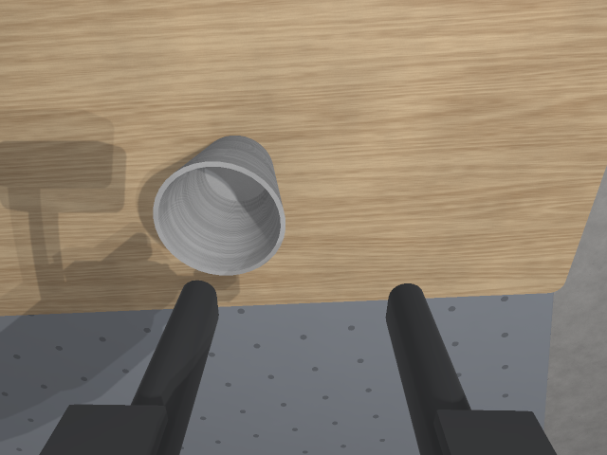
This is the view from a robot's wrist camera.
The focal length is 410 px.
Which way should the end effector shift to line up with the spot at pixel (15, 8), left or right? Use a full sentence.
Measured against the claw, the spot at pixel (15, 8) lies left.
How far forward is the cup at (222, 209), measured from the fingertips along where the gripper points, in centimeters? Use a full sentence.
For the fingertips to be even with the cup at (222, 209), the arm must advance 15.7 cm.
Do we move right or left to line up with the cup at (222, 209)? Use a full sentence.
In the photo, the cup at (222, 209) is found to the left of the gripper.
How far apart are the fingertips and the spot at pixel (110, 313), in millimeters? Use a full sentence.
The separation between the fingertips and the spot at pixel (110, 313) measures 300 mm.
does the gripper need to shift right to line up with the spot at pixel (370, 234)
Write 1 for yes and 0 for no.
1
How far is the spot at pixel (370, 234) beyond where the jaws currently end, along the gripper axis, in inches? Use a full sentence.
The approach-axis offset between the TCP and the spot at pixel (370, 234) is 7.0 in.
